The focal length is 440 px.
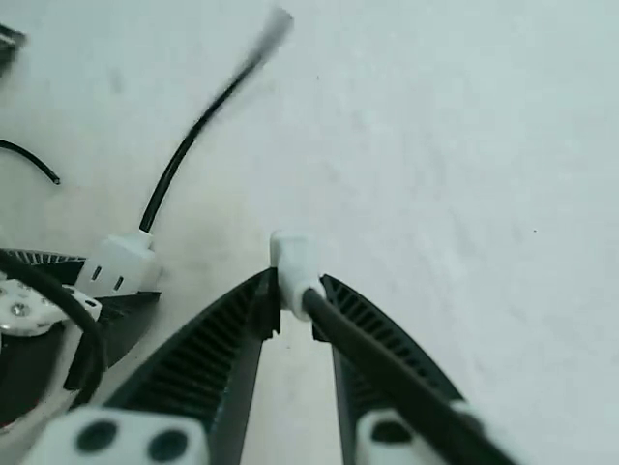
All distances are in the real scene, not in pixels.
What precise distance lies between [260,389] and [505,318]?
0.12m

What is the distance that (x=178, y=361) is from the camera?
9.3cm

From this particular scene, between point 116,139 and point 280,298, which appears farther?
point 116,139

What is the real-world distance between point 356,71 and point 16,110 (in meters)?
0.19

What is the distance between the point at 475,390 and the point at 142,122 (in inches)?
8.35

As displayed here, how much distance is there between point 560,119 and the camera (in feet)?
0.69

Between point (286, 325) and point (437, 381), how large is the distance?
129 mm

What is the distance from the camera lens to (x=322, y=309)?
0.356ft

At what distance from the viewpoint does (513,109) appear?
0.699ft

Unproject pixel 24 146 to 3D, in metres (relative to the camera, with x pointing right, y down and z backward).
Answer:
(-0.154, -0.044, -0.244)

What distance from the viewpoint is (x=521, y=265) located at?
20.3cm

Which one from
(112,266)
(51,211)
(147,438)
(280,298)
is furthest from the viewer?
(51,211)

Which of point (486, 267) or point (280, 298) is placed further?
point (486, 267)

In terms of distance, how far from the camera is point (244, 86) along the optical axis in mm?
232

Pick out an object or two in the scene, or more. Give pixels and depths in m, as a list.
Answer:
- plug [289, 258]: 0.136 m

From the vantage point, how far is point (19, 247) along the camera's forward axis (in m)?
0.23

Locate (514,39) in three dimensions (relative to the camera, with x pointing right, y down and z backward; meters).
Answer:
(0.103, -0.092, -0.216)

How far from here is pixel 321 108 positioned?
22.5cm
